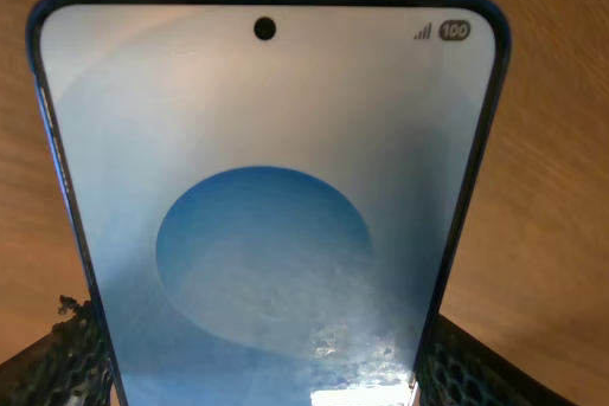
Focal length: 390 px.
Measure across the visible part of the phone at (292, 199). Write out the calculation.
Physical size ≈ 7.3 cm
Edge pixels: (65, 199), (469, 199)
Size in the image = 469 - 65 = 404 px
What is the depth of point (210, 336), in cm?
8.4
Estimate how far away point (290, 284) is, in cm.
7.8
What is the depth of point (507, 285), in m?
0.209
